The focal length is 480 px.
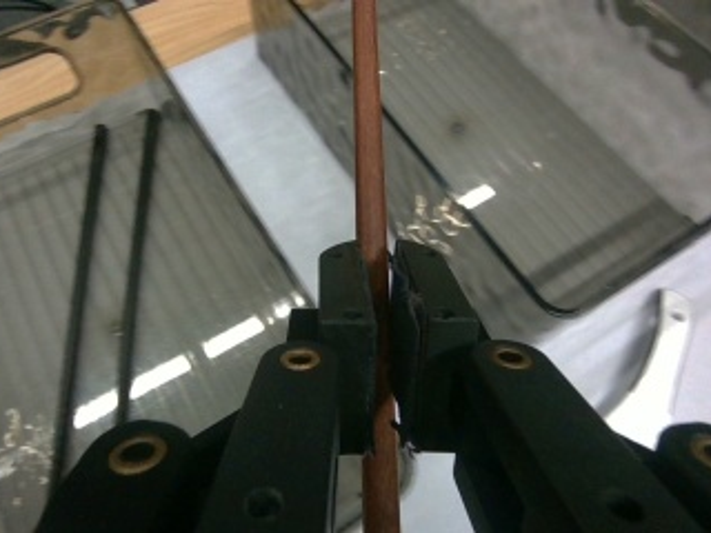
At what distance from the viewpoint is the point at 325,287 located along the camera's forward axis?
9.0 centimetres

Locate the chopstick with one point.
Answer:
(372,167)

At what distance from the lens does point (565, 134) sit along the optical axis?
30.2 cm

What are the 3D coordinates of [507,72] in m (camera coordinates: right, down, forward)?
(0.100, -0.128, 0.322)

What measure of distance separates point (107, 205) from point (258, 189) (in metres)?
0.085

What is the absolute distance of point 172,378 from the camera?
0.226 meters

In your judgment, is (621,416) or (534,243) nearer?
(621,416)

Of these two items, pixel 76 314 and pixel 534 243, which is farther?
pixel 534 243

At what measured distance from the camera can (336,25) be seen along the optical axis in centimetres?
33.3

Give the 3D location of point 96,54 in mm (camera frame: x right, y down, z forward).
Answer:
(-138, -113, 248)

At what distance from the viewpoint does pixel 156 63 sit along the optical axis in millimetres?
213

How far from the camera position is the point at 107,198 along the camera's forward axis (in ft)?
0.868

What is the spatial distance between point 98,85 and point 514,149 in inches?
9.62

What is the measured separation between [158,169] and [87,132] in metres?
0.053

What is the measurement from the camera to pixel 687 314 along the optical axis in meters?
0.247

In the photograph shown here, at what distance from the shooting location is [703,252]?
27.3 cm

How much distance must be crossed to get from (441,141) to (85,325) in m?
0.223

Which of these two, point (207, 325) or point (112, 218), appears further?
point (112, 218)
